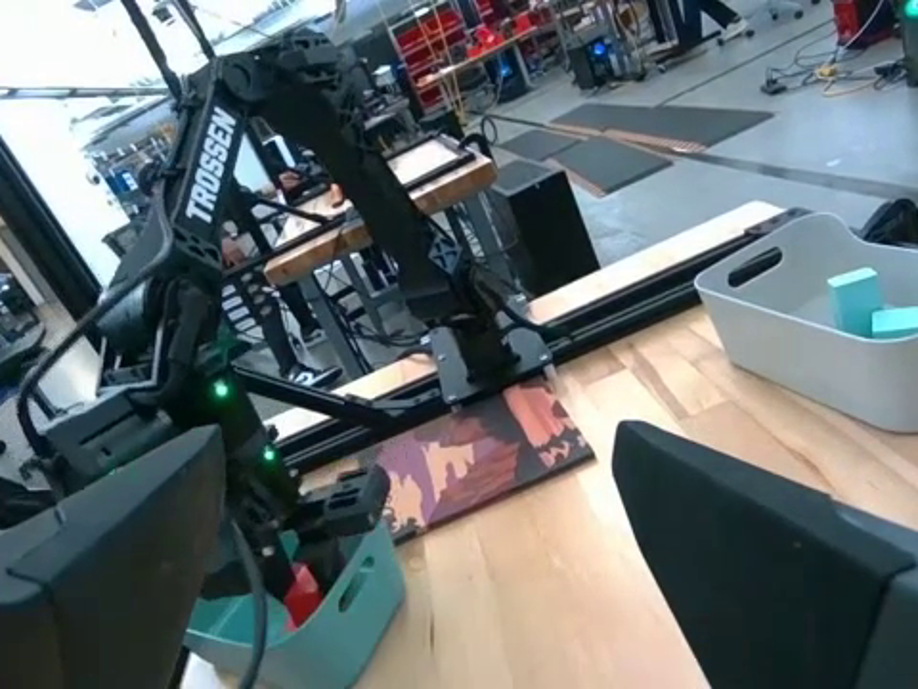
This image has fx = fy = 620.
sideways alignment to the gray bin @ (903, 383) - Right: 12.6 inches
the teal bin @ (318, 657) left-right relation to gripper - Left
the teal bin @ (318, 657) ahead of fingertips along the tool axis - 8.8 inches
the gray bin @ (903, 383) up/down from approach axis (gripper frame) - Down: 4.1 inches
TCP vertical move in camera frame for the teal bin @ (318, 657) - Down
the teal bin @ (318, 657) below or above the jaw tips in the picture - Below
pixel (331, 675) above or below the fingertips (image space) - Below
